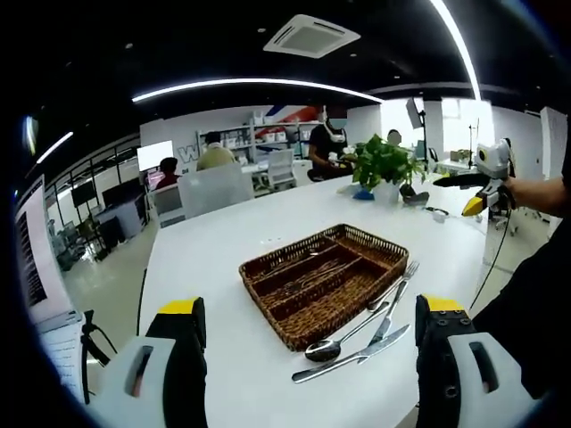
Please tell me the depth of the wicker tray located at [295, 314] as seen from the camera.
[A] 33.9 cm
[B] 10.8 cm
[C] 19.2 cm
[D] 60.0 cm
[A] 33.9 cm
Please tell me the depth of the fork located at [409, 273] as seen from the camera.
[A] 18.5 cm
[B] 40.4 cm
[B] 40.4 cm
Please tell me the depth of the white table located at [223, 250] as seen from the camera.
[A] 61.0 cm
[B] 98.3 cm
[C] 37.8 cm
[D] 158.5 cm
[A] 61.0 cm
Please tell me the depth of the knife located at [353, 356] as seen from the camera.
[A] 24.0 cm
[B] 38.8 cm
[A] 24.0 cm
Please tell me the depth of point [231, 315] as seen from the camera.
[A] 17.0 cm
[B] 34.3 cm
[B] 34.3 cm
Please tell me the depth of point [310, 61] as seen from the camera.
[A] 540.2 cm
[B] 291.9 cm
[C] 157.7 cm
[B] 291.9 cm
